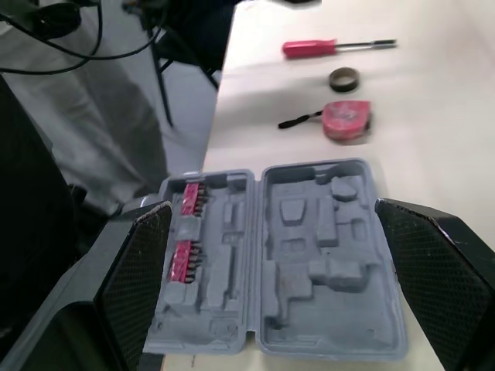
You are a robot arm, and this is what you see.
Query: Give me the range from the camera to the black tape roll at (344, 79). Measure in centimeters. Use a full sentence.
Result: From where the picture was taken, the black tape roll at (344, 79) is about 44.3 centimeters away.
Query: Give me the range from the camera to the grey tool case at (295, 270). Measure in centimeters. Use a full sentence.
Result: From where the picture was taken, the grey tool case at (295, 270) is about 29.4 centimeters away.
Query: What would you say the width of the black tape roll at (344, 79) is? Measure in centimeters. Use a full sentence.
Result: The breadth of the black tape roll at (344, 79) is about 4.0 centimeters.
